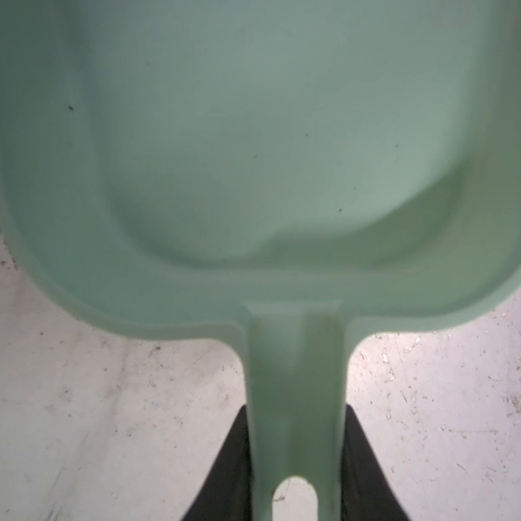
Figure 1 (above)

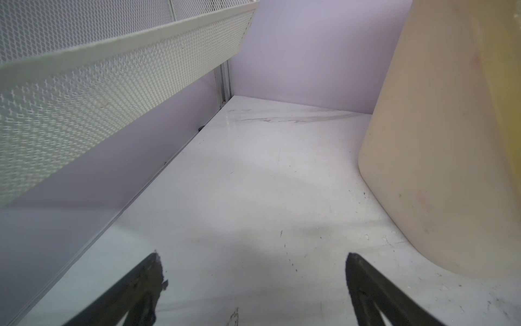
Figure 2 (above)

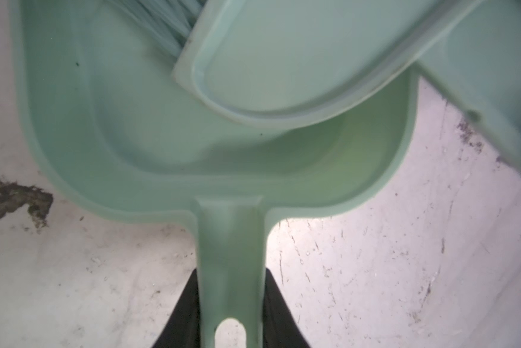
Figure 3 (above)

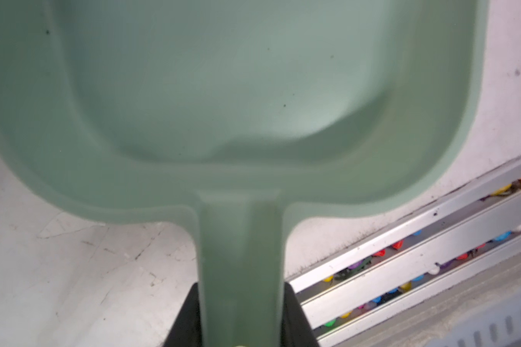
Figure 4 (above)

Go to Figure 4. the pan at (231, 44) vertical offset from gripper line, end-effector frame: up by 7.8 cm
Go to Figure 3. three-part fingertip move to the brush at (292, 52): right by 2.0 cm, up by 8.9 cm and forward by 1.0 cm
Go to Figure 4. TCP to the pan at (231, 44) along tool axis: 4.1 cm
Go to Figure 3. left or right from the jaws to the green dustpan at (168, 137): left
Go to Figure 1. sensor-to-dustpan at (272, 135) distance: 9.6 cm
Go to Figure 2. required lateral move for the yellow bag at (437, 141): right
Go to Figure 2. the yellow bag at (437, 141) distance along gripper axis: 8.0 cm
